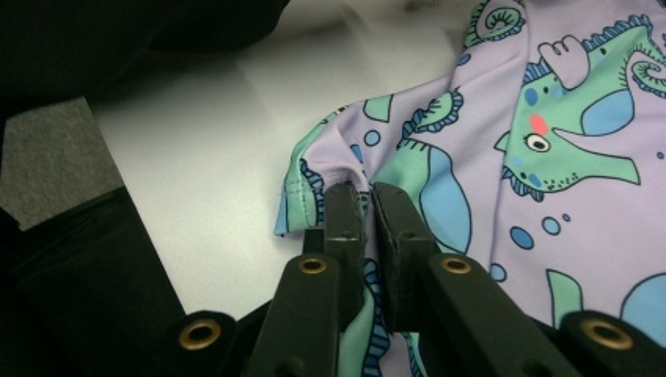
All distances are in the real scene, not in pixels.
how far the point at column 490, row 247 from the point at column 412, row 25 Approx. 120 mm
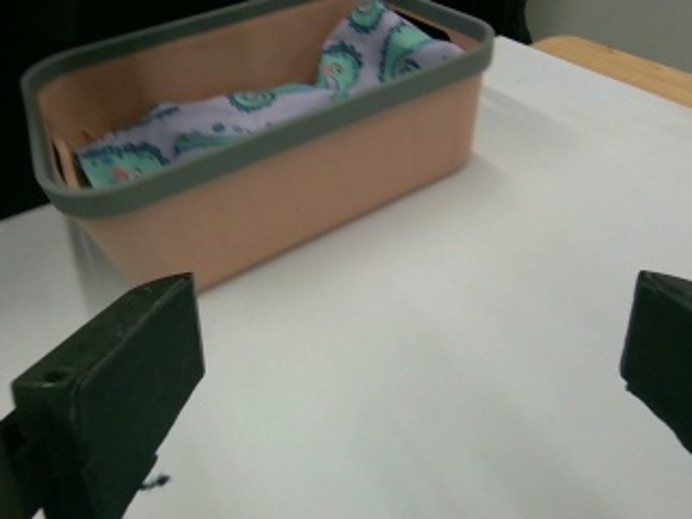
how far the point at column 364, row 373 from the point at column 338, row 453 Approx. 40 mm
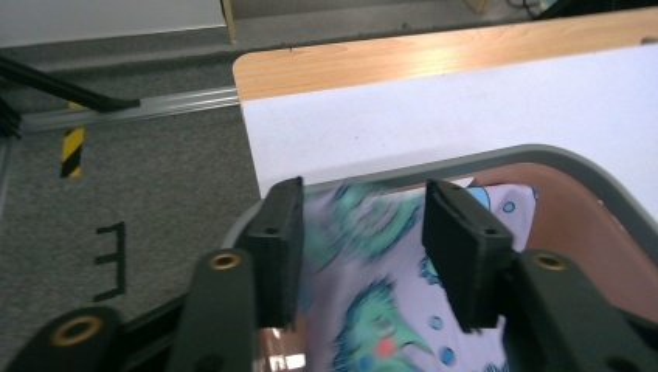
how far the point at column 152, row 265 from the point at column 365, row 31 Approx. 1207 mm
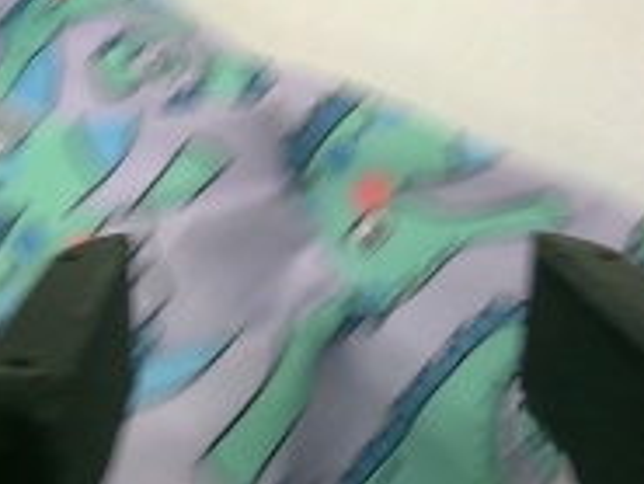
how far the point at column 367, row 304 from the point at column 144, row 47 Approx. 111 mm
